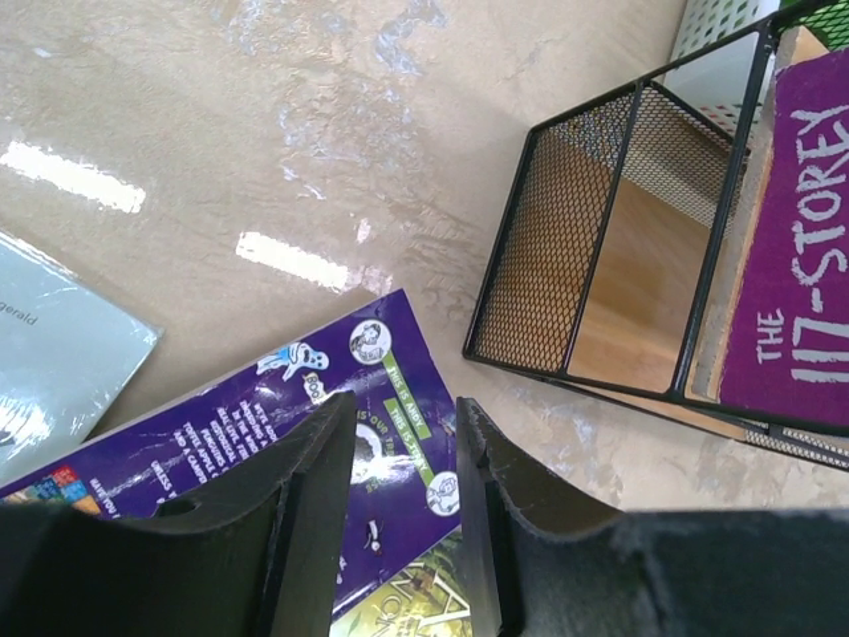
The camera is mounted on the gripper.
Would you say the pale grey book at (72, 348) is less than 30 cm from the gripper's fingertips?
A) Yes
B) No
A
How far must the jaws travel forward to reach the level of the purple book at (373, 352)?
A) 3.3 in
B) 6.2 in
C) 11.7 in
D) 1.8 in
A
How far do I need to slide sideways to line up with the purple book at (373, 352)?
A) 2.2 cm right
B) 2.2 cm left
B
